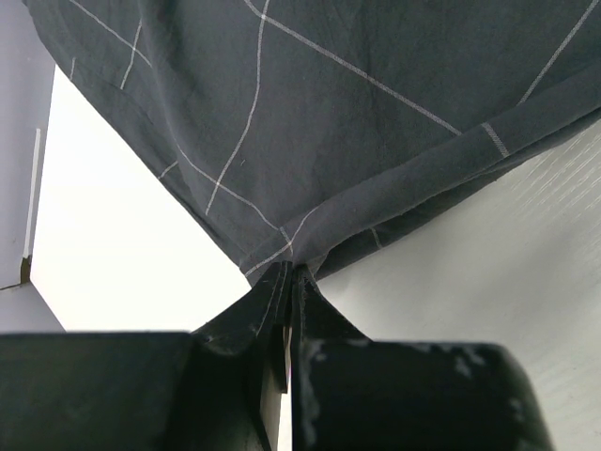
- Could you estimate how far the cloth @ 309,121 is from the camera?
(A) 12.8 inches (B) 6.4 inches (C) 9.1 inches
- B
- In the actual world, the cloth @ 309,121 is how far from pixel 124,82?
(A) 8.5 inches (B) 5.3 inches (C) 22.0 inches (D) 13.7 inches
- B
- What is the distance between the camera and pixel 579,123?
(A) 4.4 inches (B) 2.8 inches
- A
